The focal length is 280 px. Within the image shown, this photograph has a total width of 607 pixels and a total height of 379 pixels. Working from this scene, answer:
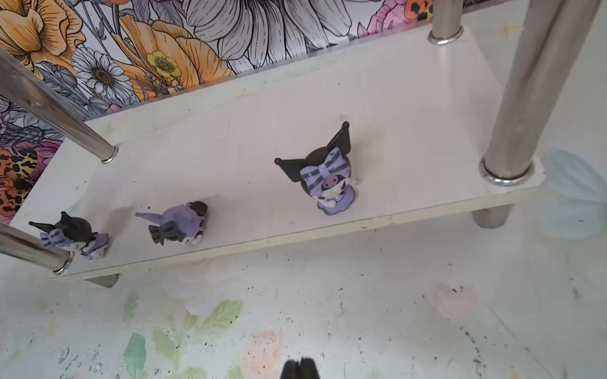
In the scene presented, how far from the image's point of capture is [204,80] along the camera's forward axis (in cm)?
60.3

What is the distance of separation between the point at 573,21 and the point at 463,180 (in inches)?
4.16

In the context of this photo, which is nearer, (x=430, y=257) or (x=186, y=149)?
(x=430, y=257)

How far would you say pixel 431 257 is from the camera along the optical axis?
245 mm

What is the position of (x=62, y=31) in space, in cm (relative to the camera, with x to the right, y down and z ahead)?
(-46.6, -28.5, 55.9)

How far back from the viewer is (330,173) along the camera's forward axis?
7.26 inches

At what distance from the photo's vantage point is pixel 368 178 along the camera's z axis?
0.234m

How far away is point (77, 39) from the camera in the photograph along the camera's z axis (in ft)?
1.867

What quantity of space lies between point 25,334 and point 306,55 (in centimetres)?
60.3

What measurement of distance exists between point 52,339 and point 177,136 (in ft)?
1.014

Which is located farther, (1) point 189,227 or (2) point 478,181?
(1) point 189,227

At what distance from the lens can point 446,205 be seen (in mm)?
200

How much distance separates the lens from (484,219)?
23.6 centimetres

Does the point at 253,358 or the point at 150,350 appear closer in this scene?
the point at 253,358

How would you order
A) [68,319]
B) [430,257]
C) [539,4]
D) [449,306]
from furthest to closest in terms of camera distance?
1. [68,319]
2. [430,257]
3. [449,306]
4. [539,4]

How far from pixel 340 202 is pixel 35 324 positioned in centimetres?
48.7

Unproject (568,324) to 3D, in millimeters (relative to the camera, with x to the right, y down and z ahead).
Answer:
(187, 89, 190)

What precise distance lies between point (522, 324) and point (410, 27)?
0.415m

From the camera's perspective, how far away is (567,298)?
0.198 metres

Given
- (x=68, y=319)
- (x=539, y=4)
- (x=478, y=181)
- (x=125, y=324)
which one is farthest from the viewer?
(x=68, y=319)

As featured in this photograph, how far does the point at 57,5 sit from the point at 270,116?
503 mm

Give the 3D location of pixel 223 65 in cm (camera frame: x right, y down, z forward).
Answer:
(-15.8, -22.5, 56.7)

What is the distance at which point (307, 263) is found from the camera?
0.929 feet
